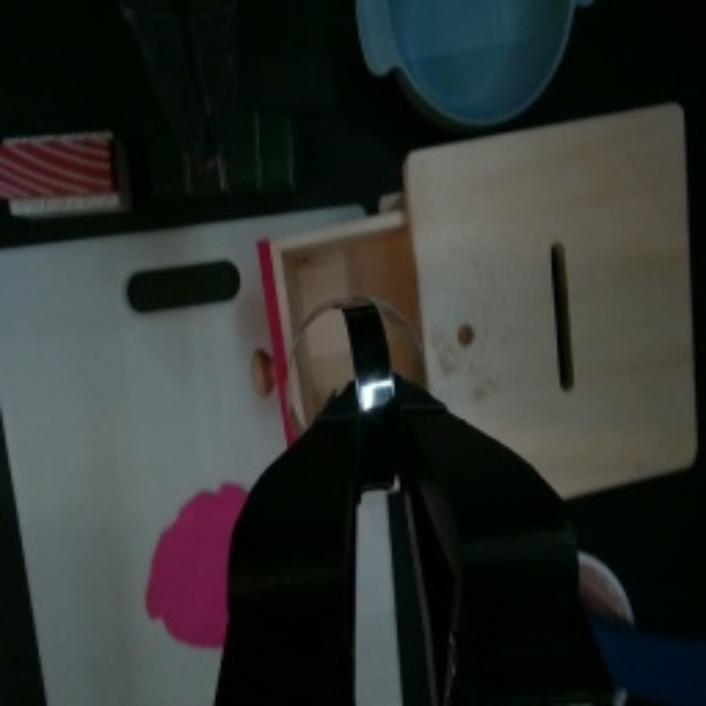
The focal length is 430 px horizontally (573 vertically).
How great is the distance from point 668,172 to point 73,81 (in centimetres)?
37.0

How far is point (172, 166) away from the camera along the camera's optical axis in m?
0.274

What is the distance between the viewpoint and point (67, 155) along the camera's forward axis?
10.81 inches

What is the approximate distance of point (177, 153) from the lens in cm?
27.4

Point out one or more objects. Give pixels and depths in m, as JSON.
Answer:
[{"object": "dough", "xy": [199, 552], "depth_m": 0.328}, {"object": "open drawer", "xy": [337, 288], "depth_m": 0.313}]

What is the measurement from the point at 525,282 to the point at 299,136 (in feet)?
0.589

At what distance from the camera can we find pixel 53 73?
29.2 centimetres

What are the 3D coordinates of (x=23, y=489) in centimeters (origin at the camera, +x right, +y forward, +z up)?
(-24.2, 31.4, -7.5)

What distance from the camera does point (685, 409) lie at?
235 mm

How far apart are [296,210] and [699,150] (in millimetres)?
323

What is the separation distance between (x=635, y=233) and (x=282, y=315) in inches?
7.41

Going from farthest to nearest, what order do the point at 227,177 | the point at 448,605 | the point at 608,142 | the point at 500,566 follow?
the point at 227,177 → the point at 608,142 → the point at 448,605 → the point at 500,566

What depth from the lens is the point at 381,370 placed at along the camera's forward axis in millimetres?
123

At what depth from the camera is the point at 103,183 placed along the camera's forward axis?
10.89 inches

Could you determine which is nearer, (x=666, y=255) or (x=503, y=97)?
(x=666, y=255)

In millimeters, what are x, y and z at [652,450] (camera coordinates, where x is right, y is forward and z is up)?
(165, 235, -40)

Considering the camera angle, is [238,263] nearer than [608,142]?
No

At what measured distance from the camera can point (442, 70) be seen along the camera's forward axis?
305 millimetres
